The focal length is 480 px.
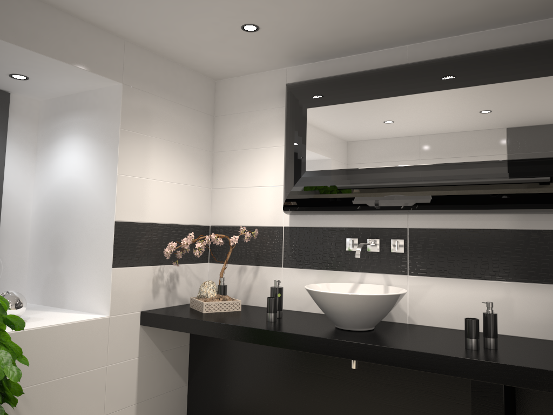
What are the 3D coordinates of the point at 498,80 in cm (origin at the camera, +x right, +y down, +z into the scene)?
(112, -56, 242)

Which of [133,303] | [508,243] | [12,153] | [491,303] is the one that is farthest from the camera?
[12,153]

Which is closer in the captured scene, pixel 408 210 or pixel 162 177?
pixel 408 210

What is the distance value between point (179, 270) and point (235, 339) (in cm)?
87

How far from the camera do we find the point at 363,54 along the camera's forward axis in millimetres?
3097

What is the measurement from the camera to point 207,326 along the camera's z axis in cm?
272

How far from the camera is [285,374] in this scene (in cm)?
297

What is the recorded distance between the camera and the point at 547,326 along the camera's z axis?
243 centimetres

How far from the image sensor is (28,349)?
2380 millimetres

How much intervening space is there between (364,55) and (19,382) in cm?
268

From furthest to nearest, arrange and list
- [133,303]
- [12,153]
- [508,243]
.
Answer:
1. [12,153]
2. [133,303]
3. [508,243]

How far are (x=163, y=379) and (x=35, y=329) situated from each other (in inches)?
40.8

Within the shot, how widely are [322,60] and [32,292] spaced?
2.49 meters

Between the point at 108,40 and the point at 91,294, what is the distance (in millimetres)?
1533

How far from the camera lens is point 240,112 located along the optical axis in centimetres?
357

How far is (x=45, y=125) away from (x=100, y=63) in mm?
822

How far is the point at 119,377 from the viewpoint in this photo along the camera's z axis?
9.36 feet

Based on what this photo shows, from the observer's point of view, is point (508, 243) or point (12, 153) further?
point (12, 153)

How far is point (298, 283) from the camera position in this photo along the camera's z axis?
3184 mm

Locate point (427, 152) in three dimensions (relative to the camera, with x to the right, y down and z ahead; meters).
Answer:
(0.81, -0.21, 2.56)

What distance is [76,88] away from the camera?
3.06m

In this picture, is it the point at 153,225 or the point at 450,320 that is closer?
the point at 450,320

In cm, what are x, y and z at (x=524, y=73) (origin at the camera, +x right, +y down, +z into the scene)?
(122, -58, 236)
